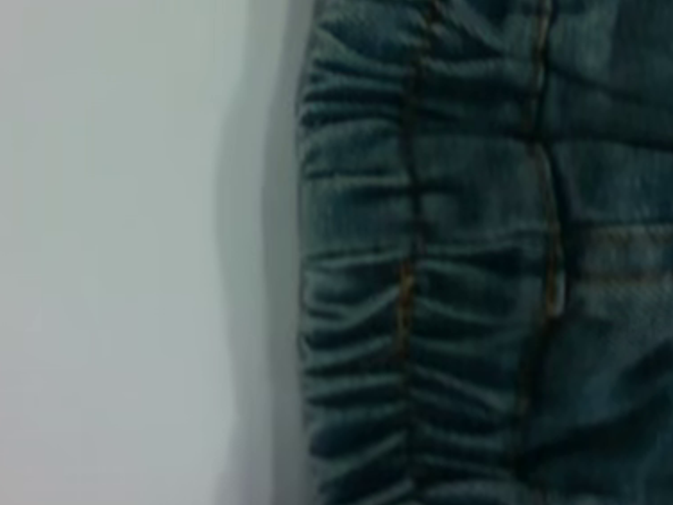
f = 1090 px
Query: What is the distance between the camera and the surface at x=163, y=88? Use millimeters. Use a full sentence.
Result: Relative to the camera, the surface at x=163, y=88 sits at a depth of 179 mm.
Query: Distance of the surface at x=213, y=330 from the lens? Use millimeters. Use a full sentence.
Result: The distance from the camera to the surface at x=213, y=330 is 185 mm.
Query: Which lies at a shorter distance from the camera: the surface at x=101, y=251 or the surface at x=634, y=2? Use a full sentence.
Result: Of the surface at x=634, y=2 and the surface at x=101, y=251, the one nearer the lens is the surface at x=101, y=251.
Query: Work out how far the surface at x=195, y=239 is from the camera's viewpoint. Use millimeters. Use a full sentence.
Result: The camera depth at the surface at x=195, y=239 is 182 mm.
Query: Please estimate how far the surface at x=407, y=217 lies from the surface at x=249, y=332. Use millimeters. Use a full sentence.
Result: The surface at x=407, y=217 and the surface at x=249, y=332 sit about 36 mm from each other.
Query: Quick one: depth of the surface at x=407, y=217? Use millimeters. Use a full sentence.
Result: The surface at x=407, y=217 lies at roughly 199 mm from the camera.
Query: Based on this photo, what's the distance between the surface at x=213, y=330 and the surface at x=101, y=251? Use millimeters. Use a full sentence.
Result: A string stretched from the surface at x=213, y=330 to the surface at x=101, y=251 would measure 24 mm.
Query: What's the distance between the surface at x=634, y=2 and the surface at x=195, y=239? Use millimeters. Use a full sentence.
Result: From the surface at x=634, y=2 to the surface at x=195, y=239 it is 101 mm.
